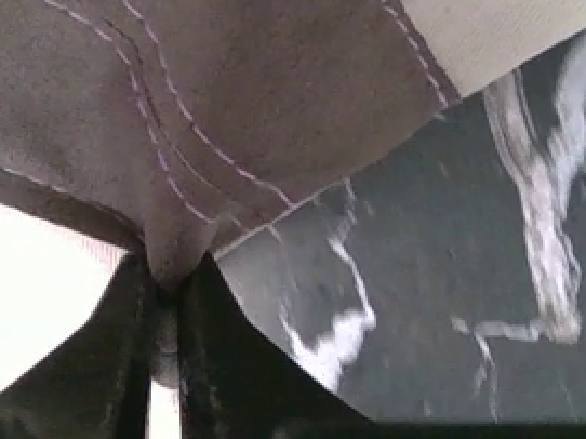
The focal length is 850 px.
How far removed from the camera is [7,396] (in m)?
0.082

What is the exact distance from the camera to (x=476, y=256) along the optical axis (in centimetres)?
15.7

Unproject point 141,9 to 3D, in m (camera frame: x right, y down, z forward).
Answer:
(-0.023, -0.032, 0.125)

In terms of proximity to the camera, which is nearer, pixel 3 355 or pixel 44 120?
pixel 44 120

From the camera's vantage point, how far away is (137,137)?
133 mm

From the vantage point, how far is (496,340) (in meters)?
0.167

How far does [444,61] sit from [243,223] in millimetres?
41

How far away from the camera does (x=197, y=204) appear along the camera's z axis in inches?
5.34

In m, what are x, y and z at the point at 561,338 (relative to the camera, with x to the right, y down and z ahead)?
(0.050, 0.022, 0.169)

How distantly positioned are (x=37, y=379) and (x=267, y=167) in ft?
0.195

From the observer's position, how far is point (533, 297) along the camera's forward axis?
0.163m

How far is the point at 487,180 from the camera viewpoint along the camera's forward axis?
0.149 m

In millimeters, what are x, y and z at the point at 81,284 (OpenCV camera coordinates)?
(-37, 11, 147)

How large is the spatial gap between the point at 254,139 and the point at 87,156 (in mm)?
27

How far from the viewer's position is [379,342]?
165 millimetres

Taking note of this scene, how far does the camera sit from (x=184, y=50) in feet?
0.417

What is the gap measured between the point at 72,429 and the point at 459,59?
8.7 cm

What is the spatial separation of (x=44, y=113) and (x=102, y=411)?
6.6cm

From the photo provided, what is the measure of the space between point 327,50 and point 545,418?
3.71 inches
